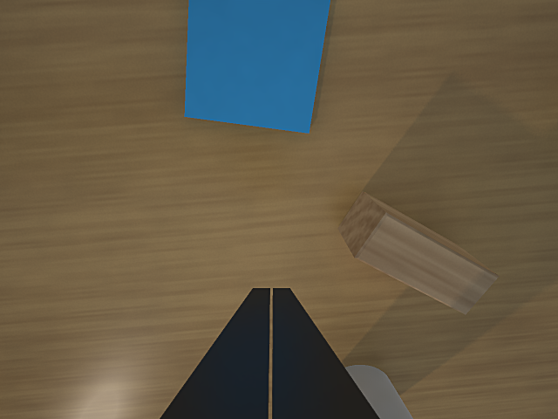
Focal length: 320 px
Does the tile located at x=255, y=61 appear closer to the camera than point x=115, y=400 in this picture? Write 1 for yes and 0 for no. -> 1
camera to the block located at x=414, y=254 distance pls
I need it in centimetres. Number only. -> 14.4
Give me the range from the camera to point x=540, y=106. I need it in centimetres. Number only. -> 16.1
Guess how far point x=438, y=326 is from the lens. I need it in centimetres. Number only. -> 20.4
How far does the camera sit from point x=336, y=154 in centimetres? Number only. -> 16.4
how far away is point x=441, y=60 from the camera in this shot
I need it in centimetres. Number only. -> 15.2
